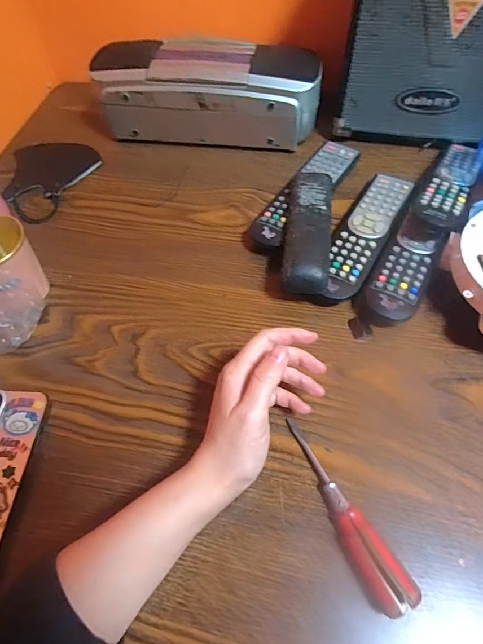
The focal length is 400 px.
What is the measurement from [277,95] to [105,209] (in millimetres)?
243

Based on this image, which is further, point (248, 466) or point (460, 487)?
point (460, 487)

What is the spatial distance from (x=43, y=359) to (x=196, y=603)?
0.250 m

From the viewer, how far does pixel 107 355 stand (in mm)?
384

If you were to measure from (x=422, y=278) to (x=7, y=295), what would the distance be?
383 millimetres

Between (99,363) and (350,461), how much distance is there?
239 millimetres

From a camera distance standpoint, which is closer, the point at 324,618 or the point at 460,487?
the point at 324,618

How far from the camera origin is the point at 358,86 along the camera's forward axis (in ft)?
1.558

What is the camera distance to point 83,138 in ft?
1.817

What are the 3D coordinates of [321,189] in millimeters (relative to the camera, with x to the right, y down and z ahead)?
(86, -142, 430)

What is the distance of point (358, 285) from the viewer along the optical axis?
1.254ft

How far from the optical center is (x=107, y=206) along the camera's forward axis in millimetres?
487

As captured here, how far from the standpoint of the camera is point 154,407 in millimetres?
354

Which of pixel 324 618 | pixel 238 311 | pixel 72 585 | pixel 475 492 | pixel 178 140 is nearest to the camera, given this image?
pixel 72 585

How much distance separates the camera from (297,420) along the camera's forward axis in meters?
0.337

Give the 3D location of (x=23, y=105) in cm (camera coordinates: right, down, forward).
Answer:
(-32.7, -32.5, 60.7)

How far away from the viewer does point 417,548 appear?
0.284 metres

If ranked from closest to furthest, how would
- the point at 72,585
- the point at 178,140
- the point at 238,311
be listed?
the point at 72,585
the point at 238,311
the point at 178,140

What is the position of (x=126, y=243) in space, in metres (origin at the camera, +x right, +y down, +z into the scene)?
(-0.129, -0.088, 0.452)

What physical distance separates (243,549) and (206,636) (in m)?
0.055

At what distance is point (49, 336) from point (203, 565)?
0.254m

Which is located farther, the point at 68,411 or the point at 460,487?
the point at 68,411

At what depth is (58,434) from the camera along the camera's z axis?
1.137 feet
